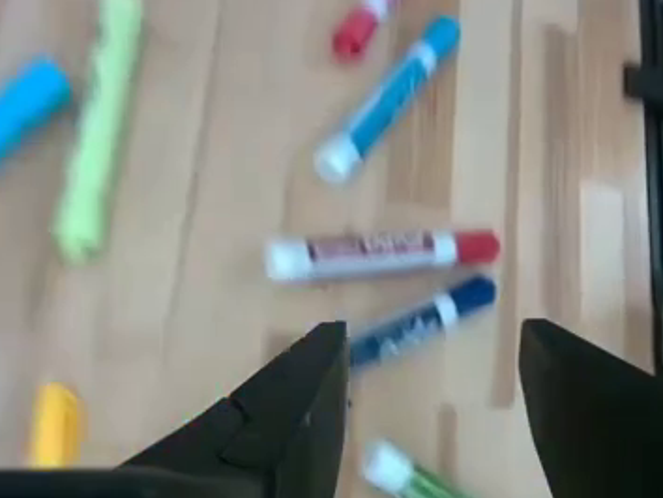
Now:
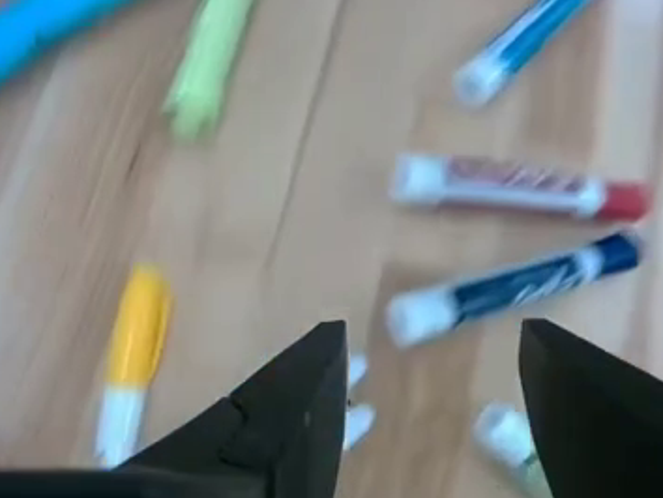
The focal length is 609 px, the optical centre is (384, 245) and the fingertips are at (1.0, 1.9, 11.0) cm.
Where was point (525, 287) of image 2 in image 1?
[384, 341]
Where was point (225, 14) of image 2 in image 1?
[96, 150]
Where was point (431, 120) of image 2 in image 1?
[300, 198]
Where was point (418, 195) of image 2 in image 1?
[290, 275]
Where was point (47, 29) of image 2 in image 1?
out of view
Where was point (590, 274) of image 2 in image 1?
[451, 317]
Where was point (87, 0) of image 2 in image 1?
out of view
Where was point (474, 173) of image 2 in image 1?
[336, 249]
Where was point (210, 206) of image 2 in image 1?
[105, 316]
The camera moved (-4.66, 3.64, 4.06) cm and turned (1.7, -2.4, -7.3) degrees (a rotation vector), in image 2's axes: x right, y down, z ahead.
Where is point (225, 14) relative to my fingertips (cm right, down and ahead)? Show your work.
Same point in image 1: (96, 150)
Lens distortion: small
With the camera's turn undone = (96, 150) rotated by (-1.7, 2.4, 7.3) degrees = (141, 137)
Disparity in y = 137 - 14 = 123 px
Pixels from centre = 137 - 245 = -108 px
Depth = (focal length * move down - pixels from centre * move ahead) / disparity = (609 * 3.64 - (-108) * 4.06) / 123 = (2216.76 - (-438.48)) / 123 = 2655.24 / 123 = 21.6 cm
Right of the camera = (x - centre x) * depth / focal length = (225 - 384) * 21.6 / 609 = -5.6 cm
Down from the camera = (y - centre y) * depth / focal length = (14 - 245) * 21.6 / 609 = -8.2 cm
From the fingertips = (right, down, depth) - fingertips = (-5.6, -8.2, 21.6) - (1.0, 1.9, 11.0) = (-6.6, -10.1, 10.6) cm
If I closed now, would that point be between the fingertips? no
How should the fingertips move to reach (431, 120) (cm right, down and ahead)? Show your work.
Same point in image 1: (300, 198)
Lens distortion: small
With the camera's turn undone = (300, 198) rotated by (-1.7, 2.4, 7.3) degrees = (331, 208)
Disparity in x = 331 - 431 = -100 px
Pixels from centre = 331 - 384 = -53 px
Depth = (focal length * move right - pixels from centre * move ahead) / disparity = (609 * (-4.66) - (-53) * 4.06) / (-100) = (-2837.94 - (-215.18)) / (-100) = -2622.76 / (-100) = 26.2 cm
Right of the camera = (x - centre x) * depth / focal length = (431 - 384) * 26.2 / 609 = 2.0 cm
Down from the camera = (y - centre y) * depth / focal length = (120 - 245) * 26.2 / 609 = -5.4 cm
From the fingertips = (right, down, depth) - fingertips = (2.0, -5.4, 26.2) - (1.0, 1.9, 11.0) = (1.0, -7.3, 15.2) cm
If I closed now, would that point be between the fingertips? no
